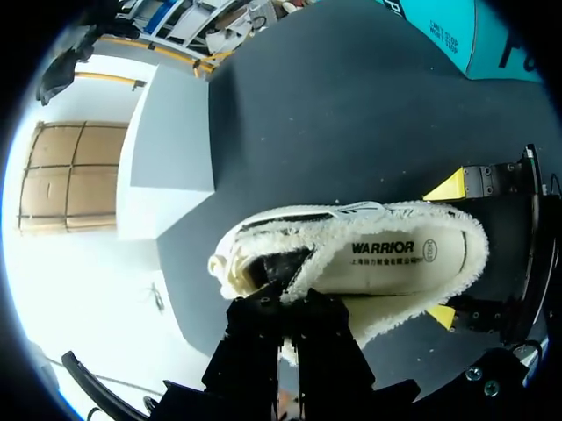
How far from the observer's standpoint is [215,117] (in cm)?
29.7

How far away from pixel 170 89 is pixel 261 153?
24.2cm

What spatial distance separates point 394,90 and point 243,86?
0.239 meters

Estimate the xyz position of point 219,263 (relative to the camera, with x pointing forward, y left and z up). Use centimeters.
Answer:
(16.1, 6.1, -4.4)

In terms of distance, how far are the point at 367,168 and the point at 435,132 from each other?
0.081 meters

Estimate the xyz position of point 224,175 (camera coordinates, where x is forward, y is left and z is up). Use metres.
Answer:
(0.274, 0.096, 0.062)

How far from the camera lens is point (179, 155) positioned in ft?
0.788

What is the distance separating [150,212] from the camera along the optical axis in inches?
10.64

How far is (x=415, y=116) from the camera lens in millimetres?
125

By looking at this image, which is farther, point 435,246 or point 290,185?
point 290,185

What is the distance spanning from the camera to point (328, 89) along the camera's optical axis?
6.84 inches

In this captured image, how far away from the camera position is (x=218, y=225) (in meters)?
0.283

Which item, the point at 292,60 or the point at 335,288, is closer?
the point at 335,288

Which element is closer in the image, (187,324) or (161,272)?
(187,324)

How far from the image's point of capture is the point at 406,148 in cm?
13.5

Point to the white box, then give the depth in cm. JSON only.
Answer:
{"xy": [166, 149], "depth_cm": 22.1}

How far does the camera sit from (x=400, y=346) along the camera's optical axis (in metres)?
0.131

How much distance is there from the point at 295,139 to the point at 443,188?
0.528 feet
